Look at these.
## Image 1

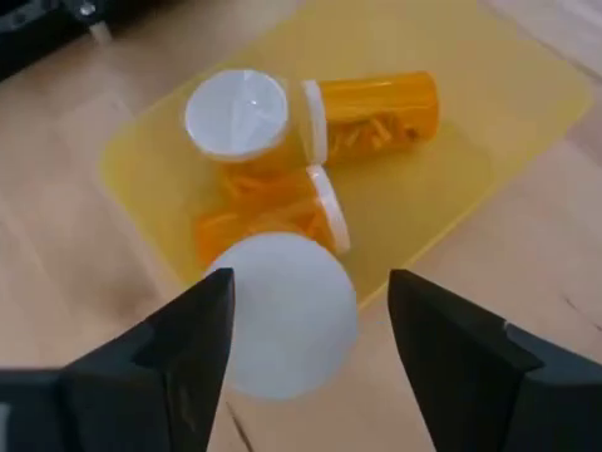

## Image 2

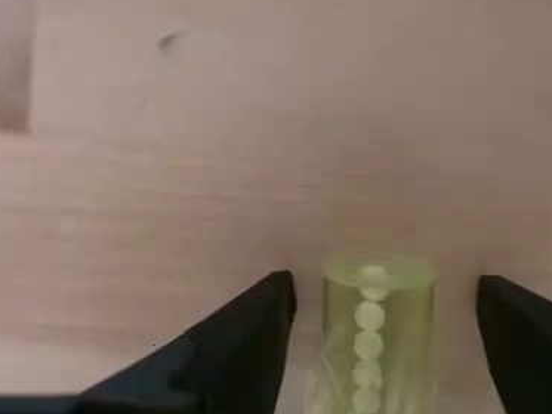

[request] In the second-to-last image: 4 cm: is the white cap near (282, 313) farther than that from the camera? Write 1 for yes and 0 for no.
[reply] 1
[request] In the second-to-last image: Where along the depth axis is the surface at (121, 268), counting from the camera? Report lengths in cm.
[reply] The distance between the lens and the surface at (121, 268) is 21.4 cm.
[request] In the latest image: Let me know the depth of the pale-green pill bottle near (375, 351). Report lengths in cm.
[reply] Seen from the camera, the pale-green pill bottle near (375, 351) lies at a depth of 10.4 cm.
